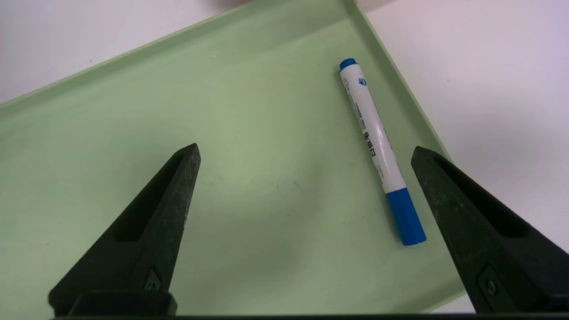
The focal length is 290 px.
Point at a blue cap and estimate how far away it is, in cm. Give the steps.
Location: (406, 217)
Endpoints: (396, 190), (415, 244)
Apparent size = √((415 - 396)² + (244 - 190)²) = 57 px
Actual size ≈ 3.8 cm
Depth = focal length · actual size / apparent size = 290 · 3.8 / 57 = 19.3 cm
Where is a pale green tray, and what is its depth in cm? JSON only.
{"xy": [134, 111], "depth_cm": 23.2}
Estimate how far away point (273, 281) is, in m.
0.203
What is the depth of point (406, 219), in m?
0.196
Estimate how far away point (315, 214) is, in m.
0.212
